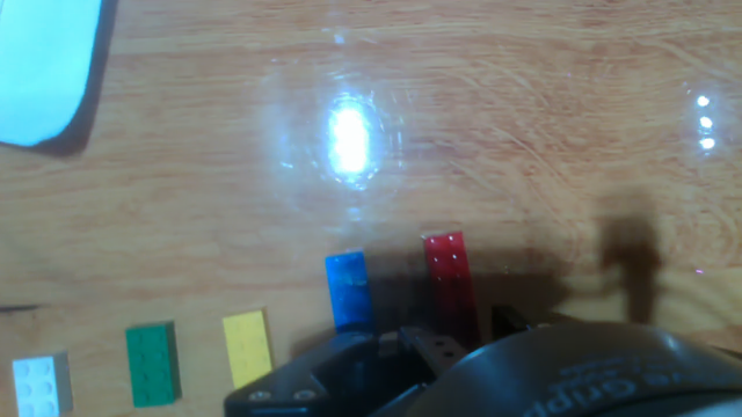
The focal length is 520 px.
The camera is 22 centimeters above the tabletop.
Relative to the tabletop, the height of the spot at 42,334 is 0 centimeters.
